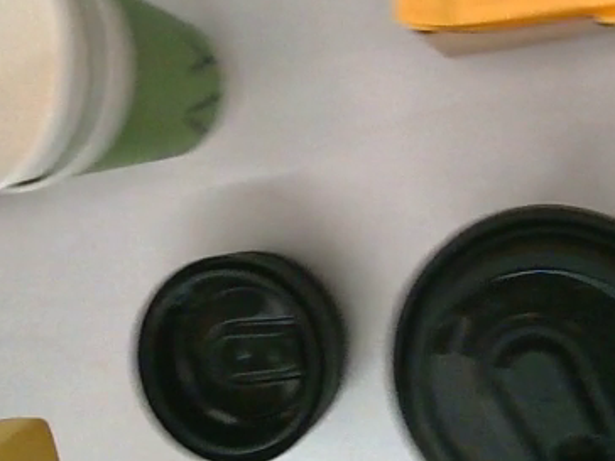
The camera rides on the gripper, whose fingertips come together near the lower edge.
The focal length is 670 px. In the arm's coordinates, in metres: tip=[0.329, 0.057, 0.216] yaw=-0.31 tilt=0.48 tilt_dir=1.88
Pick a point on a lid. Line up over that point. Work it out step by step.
Lid: at (555, 368)
Going straight down, the gripper lands at: (462, 323)
Offset right in the image ≈ 0.023 m
Offset up in the image ≈ -0.010 m
Image right, in the arm's axes = (cos(yaw), sin(yaw)) = (cos(-0.31), sin(-0.31)) = (0.952, -0.305)
Image up, in the arm's axes = (-sin(yaw), cos(yaw)) = (0.305, 0.952)
Move = offset right × image right + offset up × image up = 0.023 × (0.952, -0.305) + (-0.010) × (0.305, 0.952) = (0.019, -0.017) m
Goal = tip + move = (0.329, 0.057) + (0.019, -0.017) = (0.348, 0.040) m
Length of the move = √(0.019² + (-0.017)²) = 0.025 m
Already lined up (within 0.02 m)? 0.025 ≥ 0.02, so no
